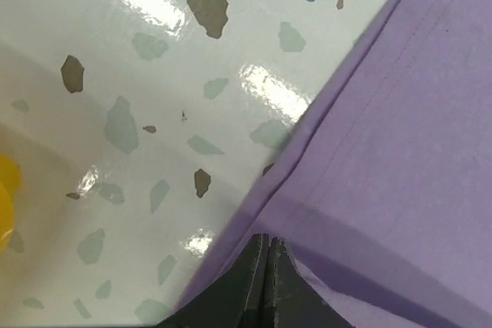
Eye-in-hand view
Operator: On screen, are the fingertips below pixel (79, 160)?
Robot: yes
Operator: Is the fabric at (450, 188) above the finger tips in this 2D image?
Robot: yes
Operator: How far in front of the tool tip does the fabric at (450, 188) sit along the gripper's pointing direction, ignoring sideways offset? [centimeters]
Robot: 5.4 centimeters
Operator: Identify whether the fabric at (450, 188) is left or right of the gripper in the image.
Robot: right
